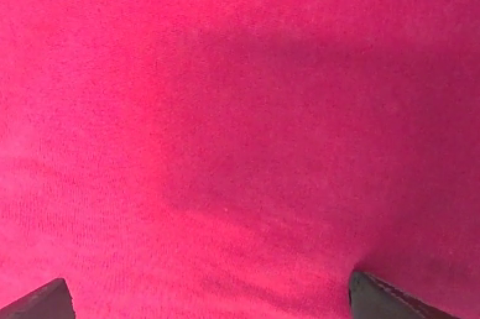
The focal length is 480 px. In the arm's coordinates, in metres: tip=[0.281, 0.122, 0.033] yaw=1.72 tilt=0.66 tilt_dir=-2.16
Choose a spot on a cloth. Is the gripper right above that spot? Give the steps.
Cloth: pixel (194, 123)
Going straight down, the gripper lands at: (241, 258)
Offset right in the image: about -0.017 m
Offset up in the image: about 0.044 m
Image right, in the arm's axes = (cos(yaw), sin(yaw)) = (cos(1.72), sin(1.72)) = (-0.149, 0.989)
Image up, in the arm's axes = (-sin(yaw), cos(yaw)) = (-0.989, -0.149)
Move = offset right * image right + offset up * image up = -0.017 * (-0.149, 0.989) + 0.044 * (-0.989, -0.149) = (-0.041, -0.023) m
Target = tip + move = (0.281, 0.122) + (-0.041, -0.023) = (0.240, 0.099) m
Distance to move = sqrt((-0.041)^2 + (-0.023)^2) = 0.047 m
Lined up (within 0.02 m)? 0.047 >= 0.02, so no
